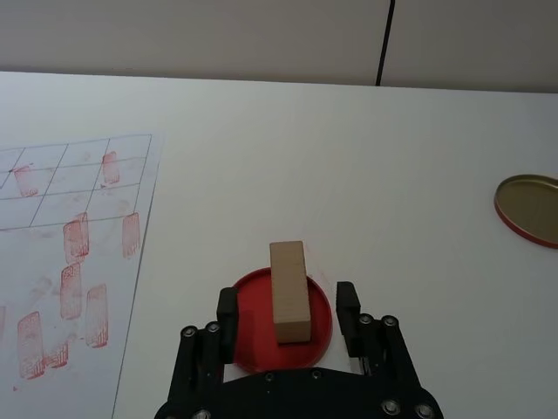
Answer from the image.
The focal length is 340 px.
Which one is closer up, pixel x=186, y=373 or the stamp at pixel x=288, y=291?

Looks like pixel x=186, y=373.

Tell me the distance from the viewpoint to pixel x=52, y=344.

8.1 in.

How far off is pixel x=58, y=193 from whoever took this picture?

Around 10.9 in.

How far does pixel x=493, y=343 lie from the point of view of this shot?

About 7.6 in.

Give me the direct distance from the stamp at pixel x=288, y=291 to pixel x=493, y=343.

Estimated: 4.9 in.

